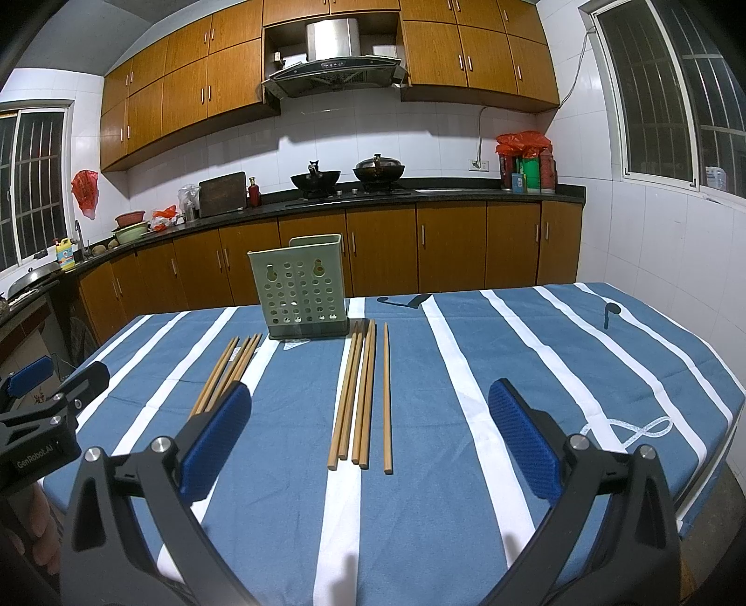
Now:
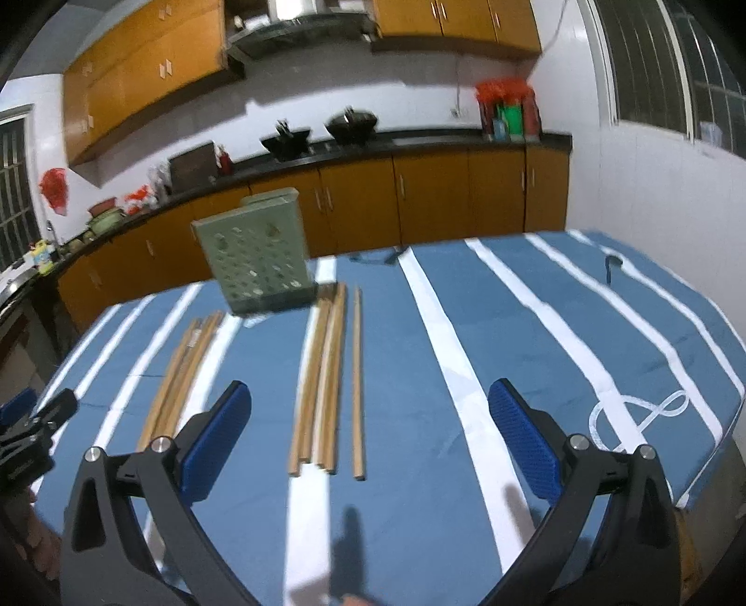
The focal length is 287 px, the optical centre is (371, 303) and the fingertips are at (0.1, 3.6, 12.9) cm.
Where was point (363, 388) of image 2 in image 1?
[391, 404]
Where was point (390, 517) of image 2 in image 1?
[411, 506]
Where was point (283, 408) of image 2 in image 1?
[322, 416]
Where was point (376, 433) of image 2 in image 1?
[400, 439]
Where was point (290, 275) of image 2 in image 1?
[329, 308]
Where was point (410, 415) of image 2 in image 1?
[429, 427]
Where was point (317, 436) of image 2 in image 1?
[352, 439]
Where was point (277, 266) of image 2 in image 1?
[318, 300]
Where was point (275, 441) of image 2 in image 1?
[316, 441]
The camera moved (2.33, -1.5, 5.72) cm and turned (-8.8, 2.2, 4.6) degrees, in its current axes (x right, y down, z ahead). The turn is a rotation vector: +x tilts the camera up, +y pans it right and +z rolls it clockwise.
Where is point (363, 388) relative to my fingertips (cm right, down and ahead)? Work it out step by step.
Match in image 1: (391, 404)
Lens distortion: too large to triangulate
Estimated depth ≈ 24.7 cm
Right of the camera ≈ -0.7 cm
Down from the camera ≈ 7.5 cm
From the fingertips = (right, down, depth) − fingertips = (-0.7, 7.5, 24.7) − (0.1, 3.6, 12.9) = (-0.8, 3.9, 11.8) cm
Between the fingers? no
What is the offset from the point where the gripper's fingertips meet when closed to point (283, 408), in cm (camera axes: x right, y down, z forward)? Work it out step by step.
Match in image 1: (322, 416)
Lens distortion: too large to triangulate
Estimated depth ≈ 23.5 cm
Right of the camera ≈ -7.8 cm
Down from the camera ≈ 9.3 cm
From the fingertips = (right, down, depth) − fingertips = (-7.8, 9.3, 23.5) − (0.1, 3.6, 12.9) = (-7.9, 5.7, 10.6) cm
Between the fingers? no
